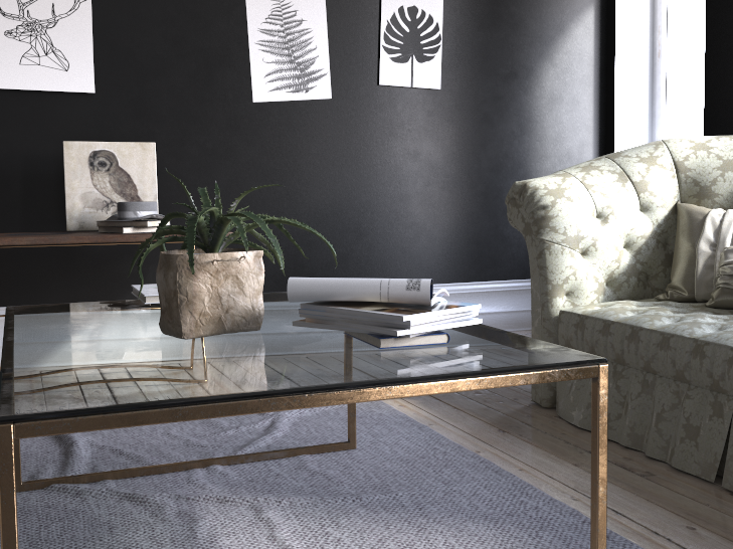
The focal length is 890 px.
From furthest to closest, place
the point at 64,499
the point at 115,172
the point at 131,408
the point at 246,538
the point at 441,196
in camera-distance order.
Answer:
1. the point at 441,196
2. the point at 115,172
3. the point at 64,499
4. the point at 246,538
5. the point at 131,408

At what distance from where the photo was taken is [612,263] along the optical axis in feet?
12.1

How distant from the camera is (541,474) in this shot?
2811 mm

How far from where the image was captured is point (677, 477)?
2.76m

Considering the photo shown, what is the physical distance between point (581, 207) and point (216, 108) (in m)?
2.23

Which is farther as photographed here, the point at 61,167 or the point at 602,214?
the point at 61,167

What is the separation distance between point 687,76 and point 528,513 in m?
4.01

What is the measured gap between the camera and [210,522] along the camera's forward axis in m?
2.44

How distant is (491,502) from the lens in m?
2.55

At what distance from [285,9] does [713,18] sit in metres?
2.40

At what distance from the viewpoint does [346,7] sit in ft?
16.9

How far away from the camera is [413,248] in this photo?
543 cm

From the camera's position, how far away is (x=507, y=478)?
276cm

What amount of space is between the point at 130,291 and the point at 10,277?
1.95 feet

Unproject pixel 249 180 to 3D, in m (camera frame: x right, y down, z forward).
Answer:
(-0.65, -0.53, 5.03)

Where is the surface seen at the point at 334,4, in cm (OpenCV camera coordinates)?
(-18, -155, 512)

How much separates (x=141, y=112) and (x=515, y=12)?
7.86ft

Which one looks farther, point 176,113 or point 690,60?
point 690,60

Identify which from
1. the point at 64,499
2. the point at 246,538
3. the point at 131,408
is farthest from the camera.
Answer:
the point at 64,499

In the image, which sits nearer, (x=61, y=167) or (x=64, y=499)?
(x=64, y=499)

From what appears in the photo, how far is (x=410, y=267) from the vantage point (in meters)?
5.43

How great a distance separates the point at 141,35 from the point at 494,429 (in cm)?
286

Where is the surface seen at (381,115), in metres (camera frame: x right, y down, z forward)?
(0.09, -0.95, 5.28)
